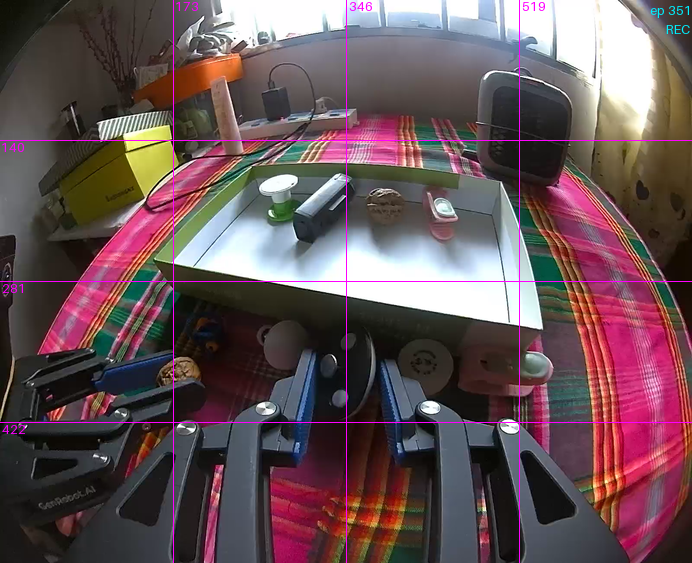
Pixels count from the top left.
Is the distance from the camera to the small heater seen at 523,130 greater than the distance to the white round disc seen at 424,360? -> yes
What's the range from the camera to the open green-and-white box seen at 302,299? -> roughly 0.131 m
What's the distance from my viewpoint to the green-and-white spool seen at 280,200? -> roughly 0.214 m
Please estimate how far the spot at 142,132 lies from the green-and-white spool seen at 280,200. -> roughly 0.383 m
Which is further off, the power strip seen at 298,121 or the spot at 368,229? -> the power strip seen at 298,121
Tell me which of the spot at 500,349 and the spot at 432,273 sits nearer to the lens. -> the spot at 500,349
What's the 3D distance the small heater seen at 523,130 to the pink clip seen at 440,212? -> roughly 0.178 m
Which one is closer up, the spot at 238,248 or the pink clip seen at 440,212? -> the pink clip seen at 440,212
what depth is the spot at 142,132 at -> roughly 0.311 m
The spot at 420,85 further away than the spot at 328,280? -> yes
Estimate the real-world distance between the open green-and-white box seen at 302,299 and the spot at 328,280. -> roughly 0.046 m
